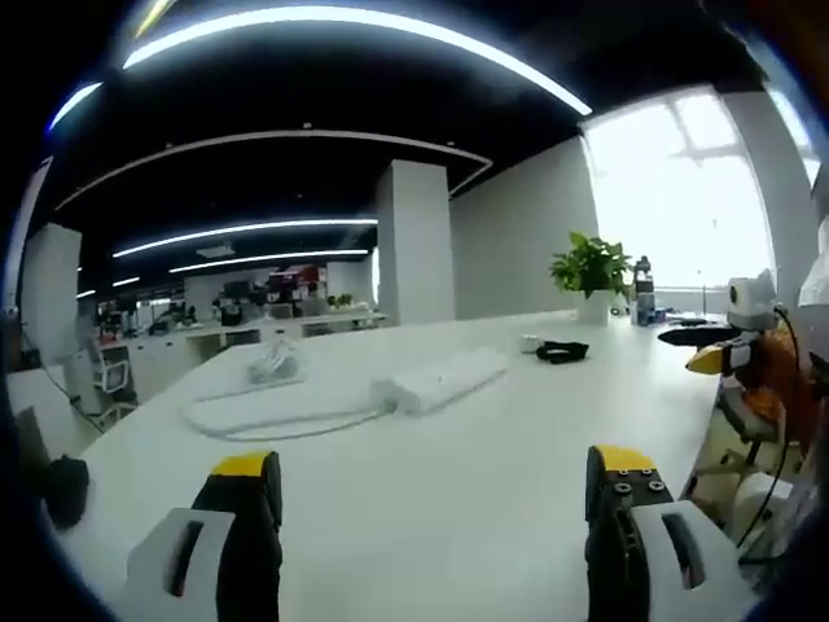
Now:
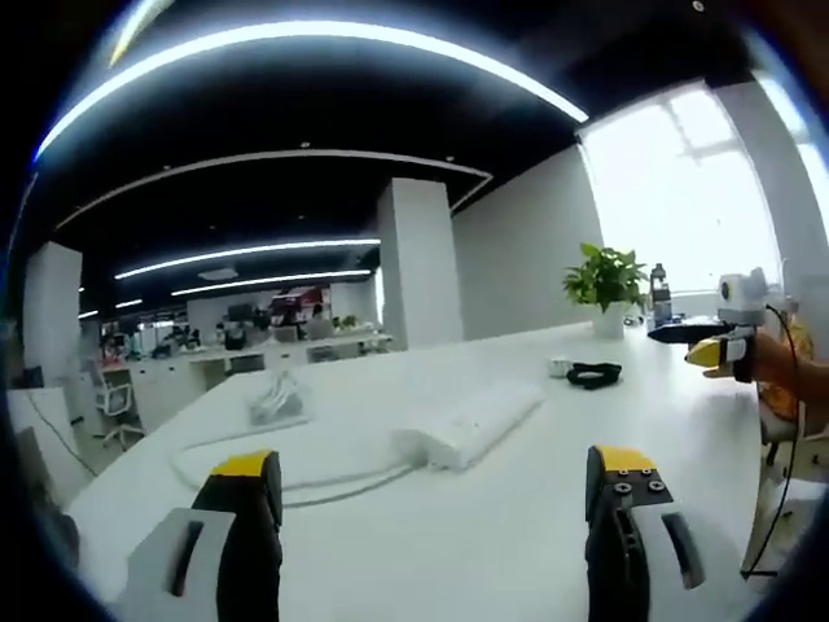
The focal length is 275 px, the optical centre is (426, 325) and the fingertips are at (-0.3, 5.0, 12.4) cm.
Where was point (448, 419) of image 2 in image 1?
[418, 374]
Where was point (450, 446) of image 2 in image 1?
[414, 395]
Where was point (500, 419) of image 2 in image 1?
[464, 378]
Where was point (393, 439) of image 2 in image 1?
[370, 389]
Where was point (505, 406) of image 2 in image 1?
[472, 369]
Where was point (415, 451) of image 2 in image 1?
[387, 398]
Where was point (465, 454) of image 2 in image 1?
[427, 402]
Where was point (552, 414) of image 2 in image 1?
[514, 380]
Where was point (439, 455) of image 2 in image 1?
[406, 402]
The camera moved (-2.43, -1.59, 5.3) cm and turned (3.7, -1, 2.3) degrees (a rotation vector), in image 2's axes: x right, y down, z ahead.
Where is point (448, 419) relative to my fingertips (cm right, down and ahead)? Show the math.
Same point in image 1: (418, 374)
Lens distortion: too large to triangulate
Depth by eye ≈ 28.3 cm
Right of the camera ≈ 2.3 cm
Down from the camera ≈ 10.1 cm
Offset = (right, down, depth) - fingertips = (2.3, 10.1, 28.3) - (-0.3, 5.0, 12.4) = (2.6, 5.1, 15.9) cm
Between the fingers? no
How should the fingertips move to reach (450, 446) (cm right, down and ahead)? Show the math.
Same point in image 1: (414, 395)
Lens distortion: too large to triangulate
Depth by eye ≈ 22.6 cm
Right of the camera ≈ 2.1 cm
Down from the camera ≈ 10.7 cm
Offset = (right, down, depth) - fingertips = (2.1, 10.7, 22.6) - (-0.3, 5.0, 12.4) = (2.4, 5.7, 10.2) cm
Between the fingers? no
